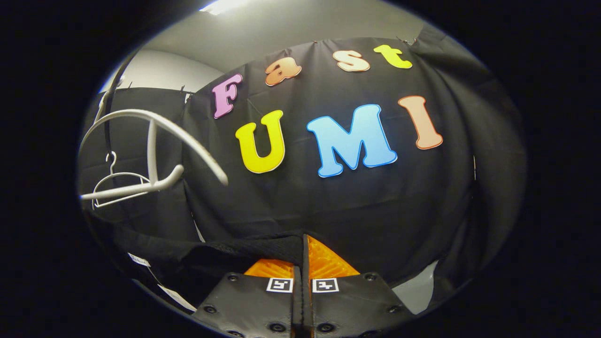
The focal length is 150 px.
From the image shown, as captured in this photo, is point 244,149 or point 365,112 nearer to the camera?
point 365,112

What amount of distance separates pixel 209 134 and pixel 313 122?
0.671 metres

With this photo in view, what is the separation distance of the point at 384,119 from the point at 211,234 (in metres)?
1.184

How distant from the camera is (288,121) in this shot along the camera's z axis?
2.183 feet

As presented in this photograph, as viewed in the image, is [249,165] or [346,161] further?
[249,165]

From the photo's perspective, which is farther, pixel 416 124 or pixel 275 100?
pixel 275 100

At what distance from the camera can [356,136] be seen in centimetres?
57.2

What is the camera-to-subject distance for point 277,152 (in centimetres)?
67.5

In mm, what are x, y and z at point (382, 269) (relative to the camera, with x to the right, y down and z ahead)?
(418, 573, 539)

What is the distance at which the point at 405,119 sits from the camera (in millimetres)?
500

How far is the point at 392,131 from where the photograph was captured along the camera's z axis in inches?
20.61

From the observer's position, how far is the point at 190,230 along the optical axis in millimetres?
695

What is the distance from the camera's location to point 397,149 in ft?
1.699

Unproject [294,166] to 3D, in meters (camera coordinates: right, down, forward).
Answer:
(-0.033, -0.029, 0.647)

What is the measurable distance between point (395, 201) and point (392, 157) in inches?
8.06

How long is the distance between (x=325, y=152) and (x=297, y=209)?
300 millimetres

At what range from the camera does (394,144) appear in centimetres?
52.2

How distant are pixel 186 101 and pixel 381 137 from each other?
148.6 cm

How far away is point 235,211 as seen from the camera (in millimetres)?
711

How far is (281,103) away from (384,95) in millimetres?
508

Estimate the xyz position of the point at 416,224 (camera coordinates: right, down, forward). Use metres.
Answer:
(0.515, 0.264, 0.495)
